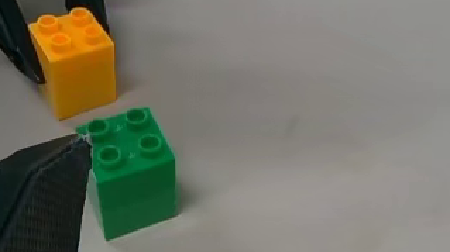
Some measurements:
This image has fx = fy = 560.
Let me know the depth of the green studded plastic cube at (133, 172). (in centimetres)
20 centimetres

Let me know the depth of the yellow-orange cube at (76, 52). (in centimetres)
25 centimetres

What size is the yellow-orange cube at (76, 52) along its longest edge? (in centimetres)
5 centimetres

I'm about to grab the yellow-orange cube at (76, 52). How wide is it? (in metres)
0.03 metres

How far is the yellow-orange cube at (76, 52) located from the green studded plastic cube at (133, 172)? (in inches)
3 inches

